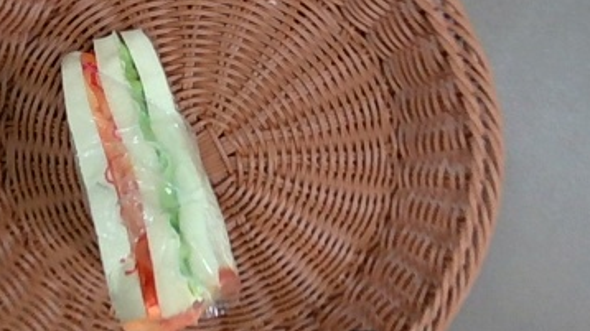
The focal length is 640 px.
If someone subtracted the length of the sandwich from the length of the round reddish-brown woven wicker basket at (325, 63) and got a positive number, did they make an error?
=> No
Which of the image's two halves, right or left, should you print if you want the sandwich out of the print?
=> Right
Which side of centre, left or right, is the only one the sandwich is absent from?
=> Right
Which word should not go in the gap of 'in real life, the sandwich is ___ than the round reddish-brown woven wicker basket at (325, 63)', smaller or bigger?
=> Bigger
